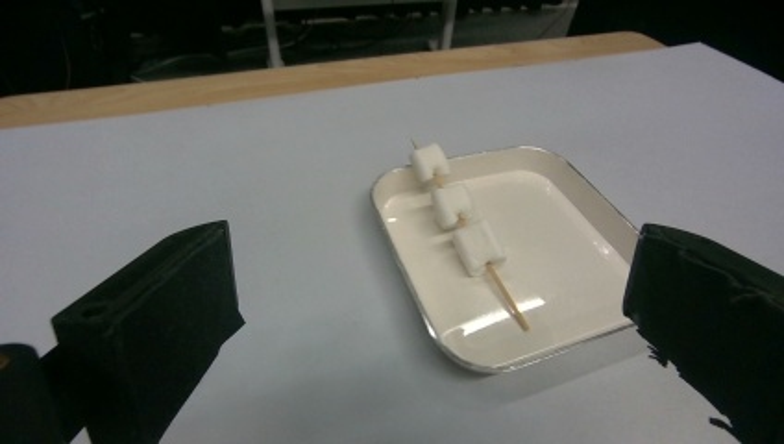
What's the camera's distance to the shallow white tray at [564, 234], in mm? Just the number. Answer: 267
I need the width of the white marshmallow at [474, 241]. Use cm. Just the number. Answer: 2.5
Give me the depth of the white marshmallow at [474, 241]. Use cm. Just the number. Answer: 24.2
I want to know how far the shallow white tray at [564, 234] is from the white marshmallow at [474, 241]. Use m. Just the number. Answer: 0.070
